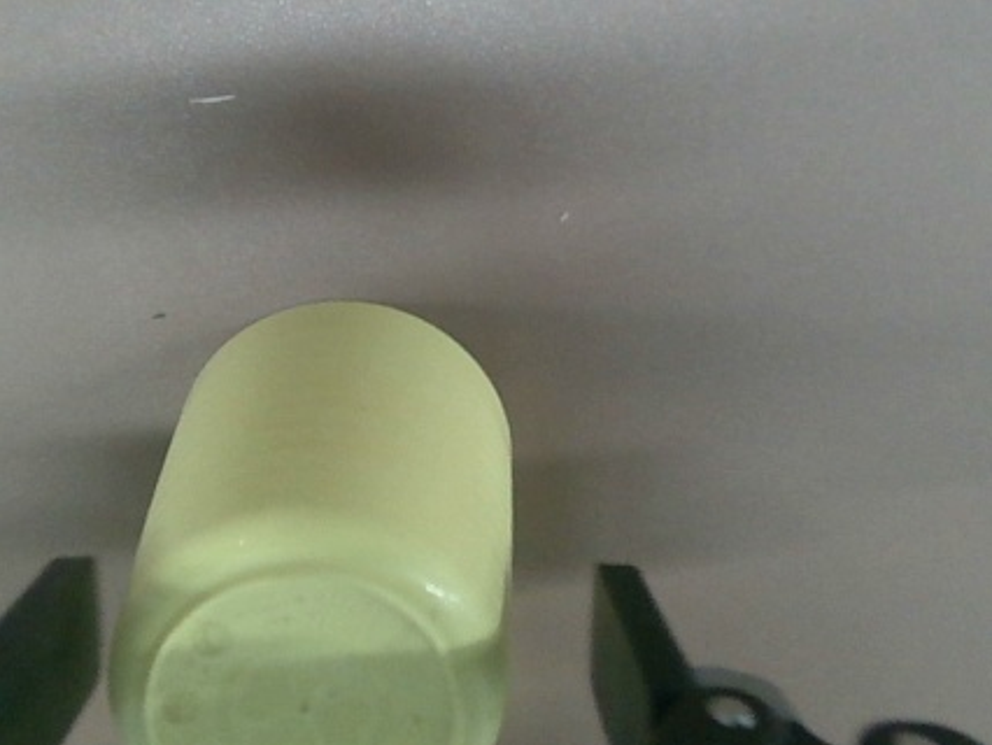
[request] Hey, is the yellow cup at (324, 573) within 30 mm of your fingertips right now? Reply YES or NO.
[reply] NO.
